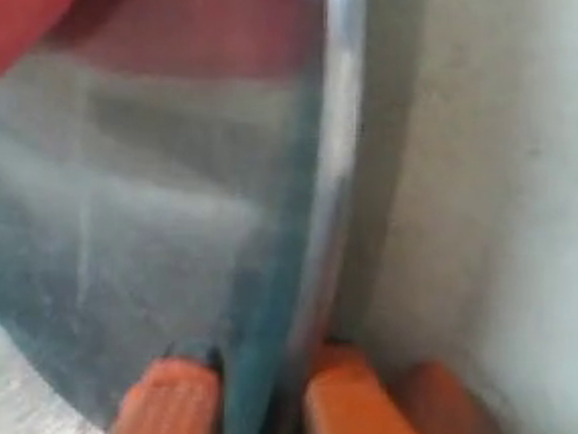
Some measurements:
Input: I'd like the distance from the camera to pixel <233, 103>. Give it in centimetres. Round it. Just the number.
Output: 13
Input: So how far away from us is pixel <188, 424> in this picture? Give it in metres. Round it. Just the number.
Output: 0.10
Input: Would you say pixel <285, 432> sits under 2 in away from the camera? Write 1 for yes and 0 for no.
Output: 0
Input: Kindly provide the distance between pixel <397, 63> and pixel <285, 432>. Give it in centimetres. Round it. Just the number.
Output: 5
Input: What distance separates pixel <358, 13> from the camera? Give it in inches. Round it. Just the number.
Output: 4
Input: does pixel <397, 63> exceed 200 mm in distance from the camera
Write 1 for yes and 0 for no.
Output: 0
